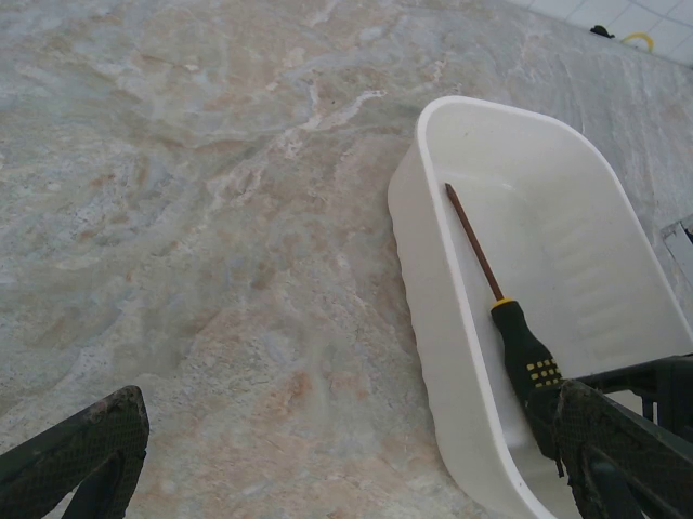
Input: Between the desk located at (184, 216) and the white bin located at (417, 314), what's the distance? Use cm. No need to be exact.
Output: 14 centimetres
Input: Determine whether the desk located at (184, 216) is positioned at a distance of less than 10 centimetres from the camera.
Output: no
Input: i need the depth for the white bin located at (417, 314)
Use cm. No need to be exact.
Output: 24 centimetres
